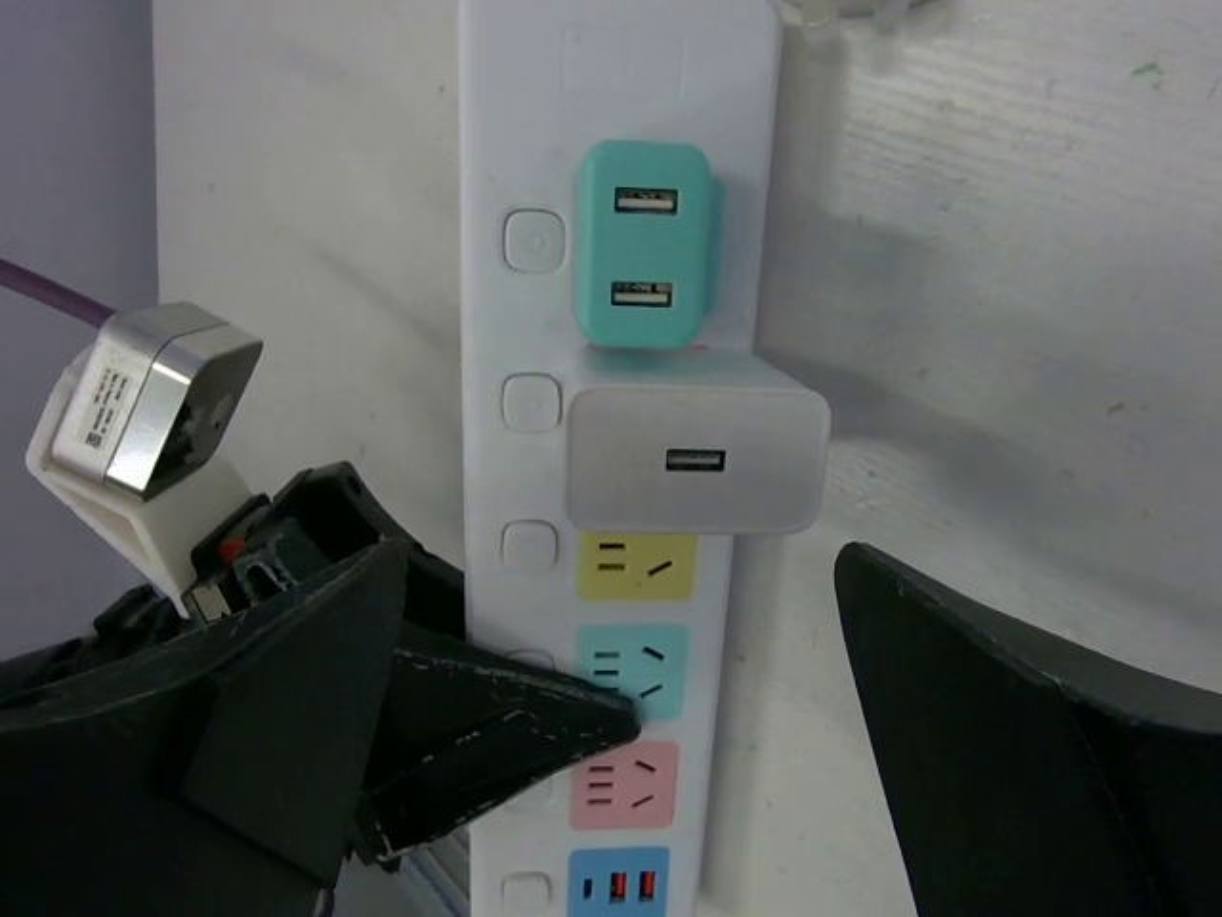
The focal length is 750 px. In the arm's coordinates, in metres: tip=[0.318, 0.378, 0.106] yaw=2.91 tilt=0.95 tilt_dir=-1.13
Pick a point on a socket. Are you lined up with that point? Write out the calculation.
Socket: at (625, 564)
Going straight down, the gripper lands at: (828, 488)
Gap right in the image: about -0.037 m
Gap up in the image: about -0.020 m
Image right, in the arm's axes = (cos(yaw), sin(yaw)) = (cos(2.91), sin(2.91)) = (-0.973, 0.230)
Image up, in the arm's axes = (-sin(yaw), cos(yaw)) = (-0.230, -0.973)
Move = gap right * image right + gap up * image up = -0.037 * (-0.973, 0.230) + (-0.020) * (-0.230, -0.973) = (0.041, 0.011) m
New position = tip + move = (0.318, 0.378) + (0.041, 0.011) = (0.359, 0.389) m
Length of the move = sqrt(0.041^2 + 0.011^2) = 0.042 m
Lined up (within 0.02 m)? 0.042 >= 0.02, so no
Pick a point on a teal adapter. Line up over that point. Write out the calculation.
Teal adapter: at (646, 199)
Going straight down, the gripper lands at: (828, 488)
Gap right in the image: about -0.002 m
Gap up in the image: about 0.069 m
Image right, in the arm's axes = (cos(yaw), sin(yaw)) = (cos(2.91), sin(2.91)) = (-0.973, 0.230)
Image up, in the arm's axes = (-sin(yaw), cos(yaw)) = (-0.230, -0.973)
Move = gap right * image right + gap up * image up = -0.002 * (-0.973, 0.230) + 0.069 * (-0.230, -0.973) = (-0.014, -0.068) m
New position = tip + move = (0.318, 0.378) + (-0.014, -0.068) = (0.304, 0.310) m
Length of the move = sqrt((-0.014)^2 + (-0.068)^2) = 0.069 m
Lined up already (within 0.02 m)? 0.069 >= 0.02, so no
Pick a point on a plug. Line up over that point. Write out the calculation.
Plug: at (155, 400)
Going straight down, the gripper lands at: (828, 488)
Gap right in the image: about -0.103 m
Gap up in the image: about 0.029 m
Image right, in the arm's axes = (cos(yaw), sin(yaw)) = (cos(2.91), sin(2.91)) = (-0.973, 0.230)
Image up, in the arm's axes = (-sin(yaw), cos(yaw)) = (-0.230, -0.973)
Move = gap right * image right + gap up * image up = -0.103 * (-0.973, 0.230) + 0.029 * (-0.230, -0.973) = (0.094, -0.052) m
New position = tip + move = (0.318, 0.378) + (0.094, -0.052) = (0.412, 0.326) m
Length of the move = sqrt(0.094^2 + (-0.052)^2) = 0.107 m
Lined up already (within 0.02 m)? 0.107 >= 0.02, so no
